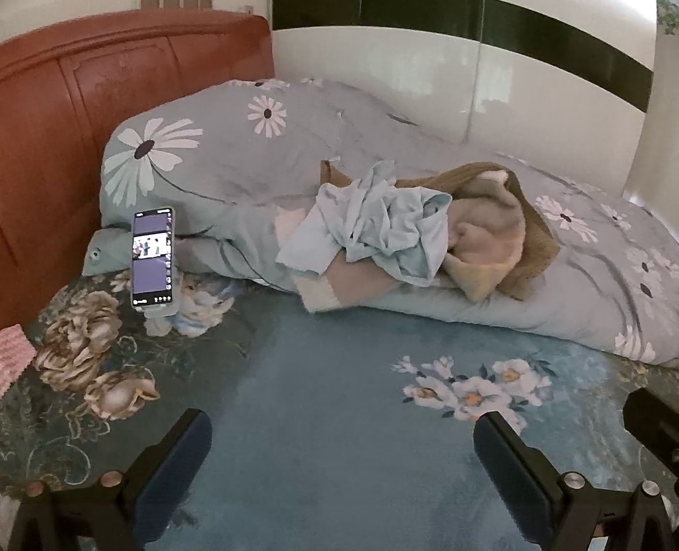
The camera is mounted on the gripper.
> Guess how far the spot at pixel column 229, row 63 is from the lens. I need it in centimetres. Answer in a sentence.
The spot at pixel column 229, row 63 sits about 90.4 centimetres away.
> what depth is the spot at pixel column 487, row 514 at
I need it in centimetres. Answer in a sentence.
I'd say 23.3 centimetres.
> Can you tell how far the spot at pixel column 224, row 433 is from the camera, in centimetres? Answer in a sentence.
It's roughly 31.1 centimetres from the lens.
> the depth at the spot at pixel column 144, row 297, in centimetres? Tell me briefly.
Around 40.5 centimetres.
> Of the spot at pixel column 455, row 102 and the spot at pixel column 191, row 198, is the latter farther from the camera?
no
